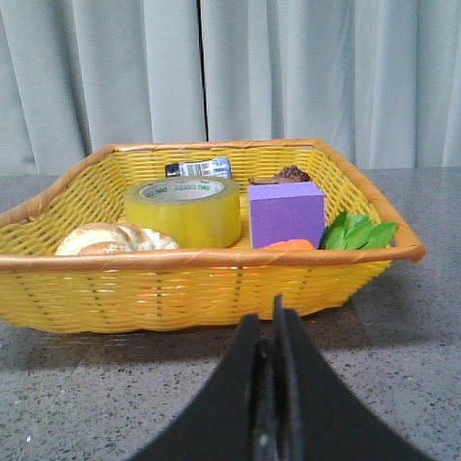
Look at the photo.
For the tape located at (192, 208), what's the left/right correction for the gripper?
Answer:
Left by 6.6 cm
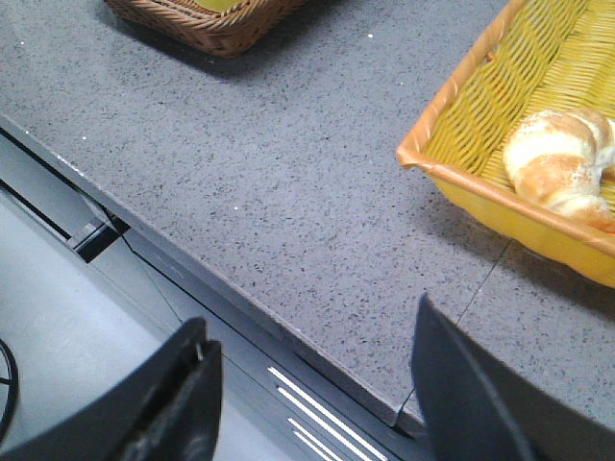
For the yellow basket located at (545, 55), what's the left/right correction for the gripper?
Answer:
Right by 20.5 cm
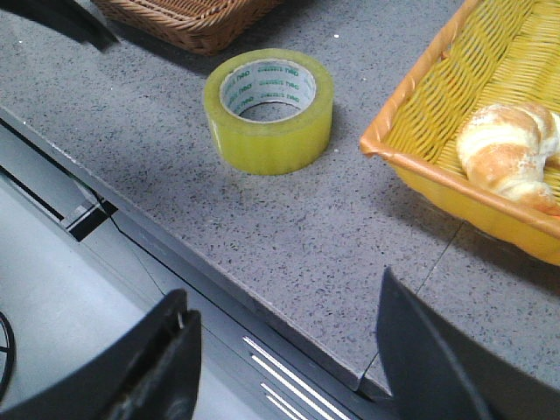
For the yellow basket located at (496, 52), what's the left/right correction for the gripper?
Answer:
Right by 20.7 cm
